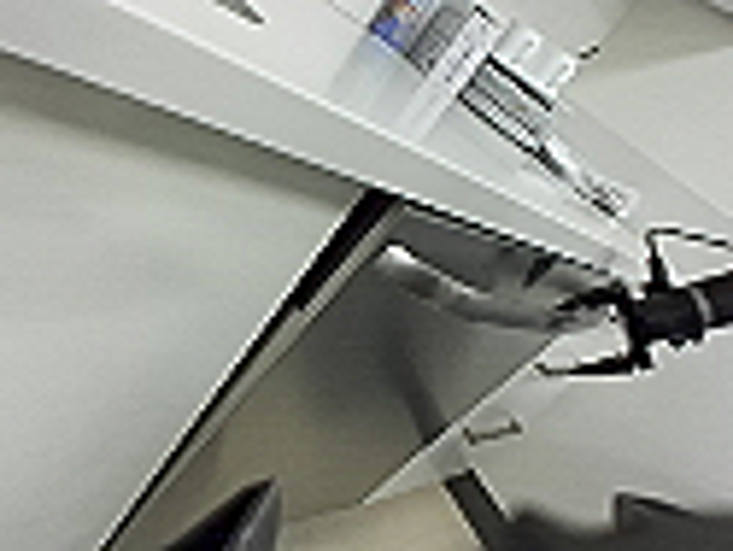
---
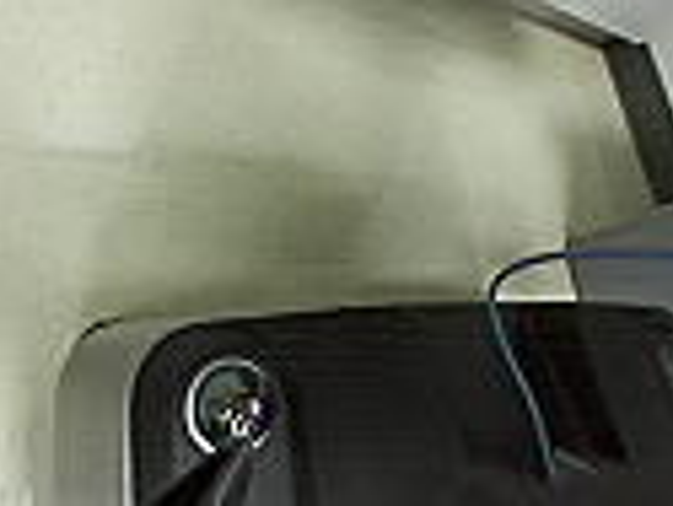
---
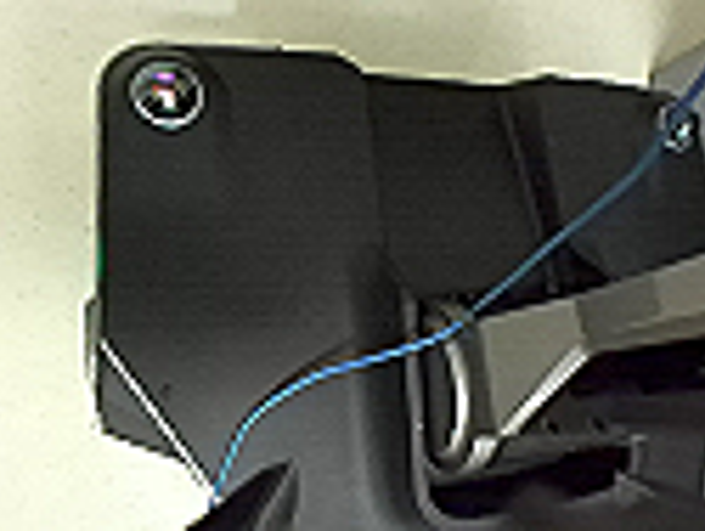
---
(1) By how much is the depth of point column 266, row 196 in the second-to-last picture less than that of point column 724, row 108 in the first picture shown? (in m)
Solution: 0.60 meters.
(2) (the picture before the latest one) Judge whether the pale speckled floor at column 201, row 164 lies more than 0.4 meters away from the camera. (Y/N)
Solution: Y.
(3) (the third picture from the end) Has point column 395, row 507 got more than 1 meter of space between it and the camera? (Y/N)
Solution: Y.
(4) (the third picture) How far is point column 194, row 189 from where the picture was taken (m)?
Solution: About 0.42 meters.
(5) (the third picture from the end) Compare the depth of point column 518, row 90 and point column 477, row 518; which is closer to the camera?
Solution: Point column 518, row 90.
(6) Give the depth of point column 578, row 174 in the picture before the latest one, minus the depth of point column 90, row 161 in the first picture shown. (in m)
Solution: 0.84 meters.
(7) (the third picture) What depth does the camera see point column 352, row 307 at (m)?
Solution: About 0.42 meters.
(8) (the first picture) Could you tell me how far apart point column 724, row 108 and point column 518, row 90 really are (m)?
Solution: About 0.56 meters.
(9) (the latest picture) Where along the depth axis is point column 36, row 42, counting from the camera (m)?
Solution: About 0.67 meters.
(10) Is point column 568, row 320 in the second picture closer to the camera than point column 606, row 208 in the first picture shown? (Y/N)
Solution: Y.
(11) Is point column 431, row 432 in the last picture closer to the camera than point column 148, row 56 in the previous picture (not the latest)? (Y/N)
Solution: Y.
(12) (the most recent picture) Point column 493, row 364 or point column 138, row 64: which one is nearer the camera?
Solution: Point column 493, row 364.
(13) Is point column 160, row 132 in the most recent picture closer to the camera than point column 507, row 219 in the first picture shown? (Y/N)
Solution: Y.
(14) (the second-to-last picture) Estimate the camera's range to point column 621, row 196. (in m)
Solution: About 1.22 meters.
